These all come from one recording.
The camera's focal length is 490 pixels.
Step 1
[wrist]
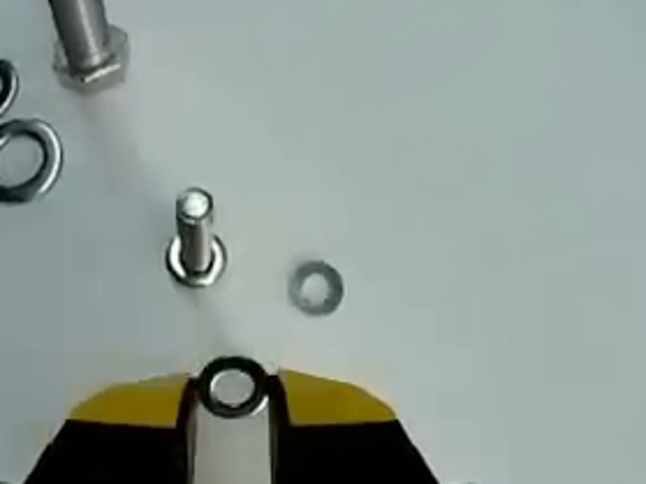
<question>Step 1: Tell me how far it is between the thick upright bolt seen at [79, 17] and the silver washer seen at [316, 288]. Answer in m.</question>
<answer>about 0.126 m</answer>
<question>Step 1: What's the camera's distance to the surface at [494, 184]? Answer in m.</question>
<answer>about 0.204 m</answer>
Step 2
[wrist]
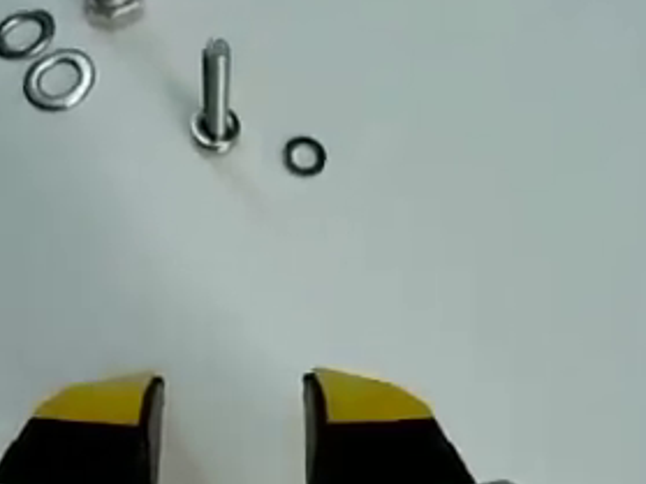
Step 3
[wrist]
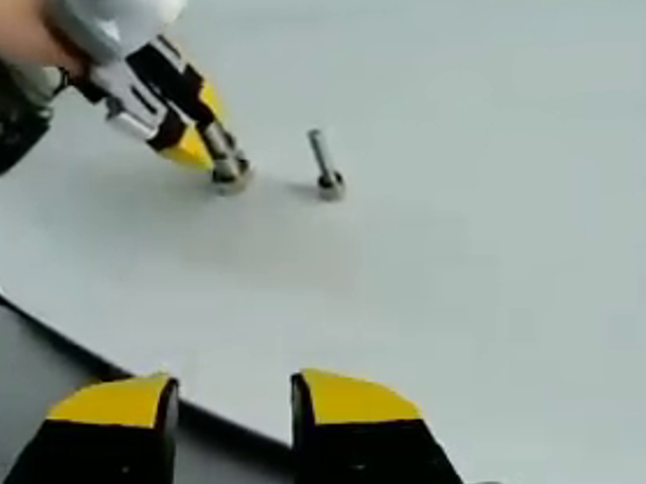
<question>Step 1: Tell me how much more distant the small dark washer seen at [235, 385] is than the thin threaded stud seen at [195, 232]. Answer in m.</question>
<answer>about 0.036 m</answer>
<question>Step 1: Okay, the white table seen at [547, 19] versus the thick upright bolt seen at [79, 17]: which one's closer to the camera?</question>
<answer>the thick upright bolt</answer>
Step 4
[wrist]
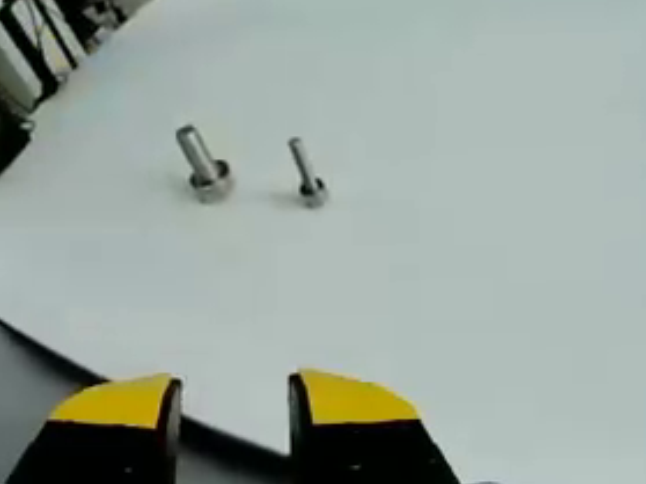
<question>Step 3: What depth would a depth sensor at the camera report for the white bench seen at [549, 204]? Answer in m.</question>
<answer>about 0.314 m</answer>
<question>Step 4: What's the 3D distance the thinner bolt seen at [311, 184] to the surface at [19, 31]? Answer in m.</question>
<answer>about 0.846 m</answer>
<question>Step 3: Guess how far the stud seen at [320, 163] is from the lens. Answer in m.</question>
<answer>about 0.349 m</answer>
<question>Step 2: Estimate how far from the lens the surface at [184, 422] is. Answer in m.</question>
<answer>about 0.164 m</answer>
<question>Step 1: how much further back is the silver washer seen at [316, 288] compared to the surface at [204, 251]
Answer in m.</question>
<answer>about 0.030 m</answer>
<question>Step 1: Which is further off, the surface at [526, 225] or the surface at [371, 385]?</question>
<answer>the surface at [526, 225]</answer>
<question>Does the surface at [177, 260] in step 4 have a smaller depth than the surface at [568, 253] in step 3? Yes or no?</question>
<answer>no</answer>
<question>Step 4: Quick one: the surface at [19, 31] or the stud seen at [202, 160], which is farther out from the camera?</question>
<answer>the surface at [19, 31]</answer>
